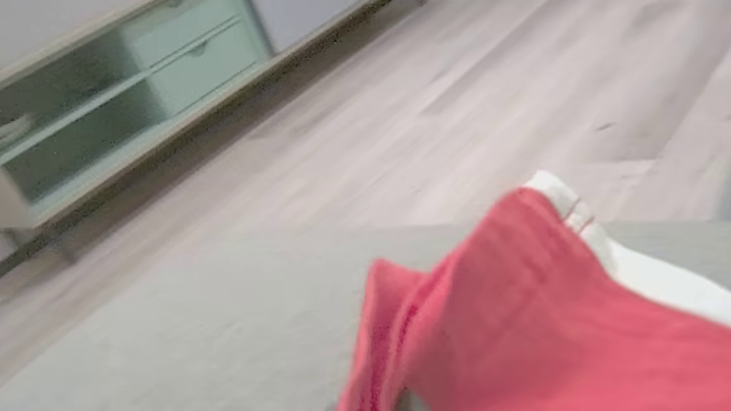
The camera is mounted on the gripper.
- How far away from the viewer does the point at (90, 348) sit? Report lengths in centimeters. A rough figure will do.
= 44
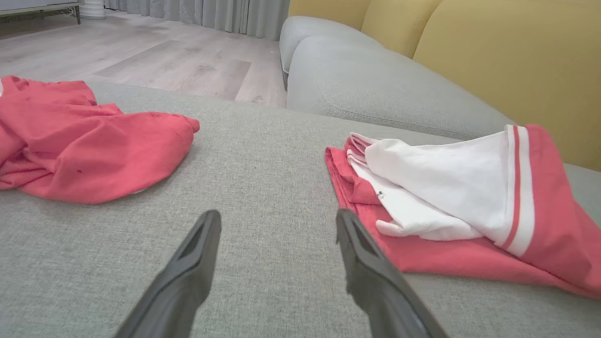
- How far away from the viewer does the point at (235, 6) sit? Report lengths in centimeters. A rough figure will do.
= 328
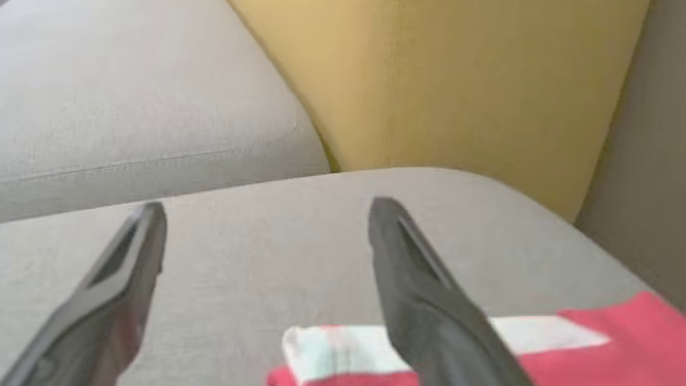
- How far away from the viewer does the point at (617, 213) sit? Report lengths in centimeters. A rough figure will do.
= 67
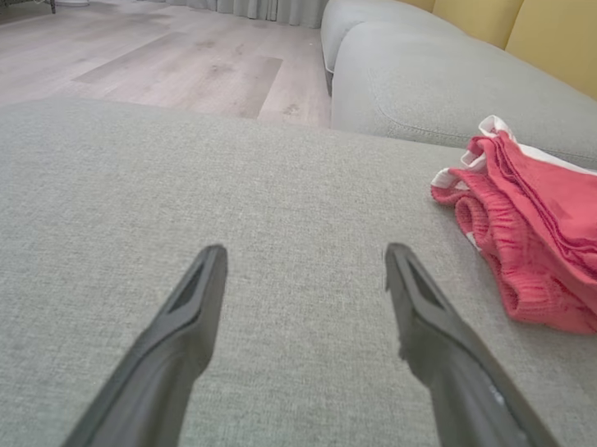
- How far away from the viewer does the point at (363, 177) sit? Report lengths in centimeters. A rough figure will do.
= 31
